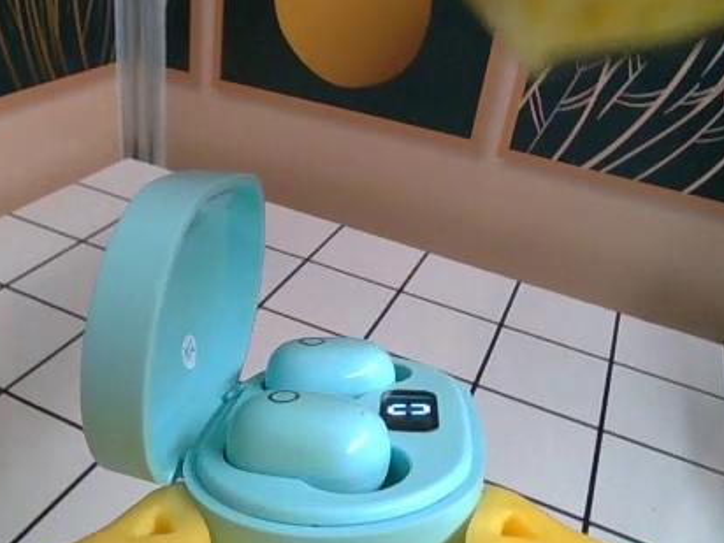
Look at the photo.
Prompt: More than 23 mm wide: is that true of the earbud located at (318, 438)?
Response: No.

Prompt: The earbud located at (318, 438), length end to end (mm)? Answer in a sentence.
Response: End to end, the earbud located at (318, 438) spans about 19 mm.

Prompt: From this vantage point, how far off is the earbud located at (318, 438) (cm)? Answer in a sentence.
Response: In this image, the depth of the earbud located at (318, 438) is roughly 7.8 cm.

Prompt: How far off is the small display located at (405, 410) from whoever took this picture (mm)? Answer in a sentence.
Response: From the lens, the small display located at (405, 410) is about 94 mm away.

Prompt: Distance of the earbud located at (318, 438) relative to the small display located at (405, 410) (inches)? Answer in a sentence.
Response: distance from the small display located at (405, 410) to the earbud located at (318, 438) is roughly 0.8 in

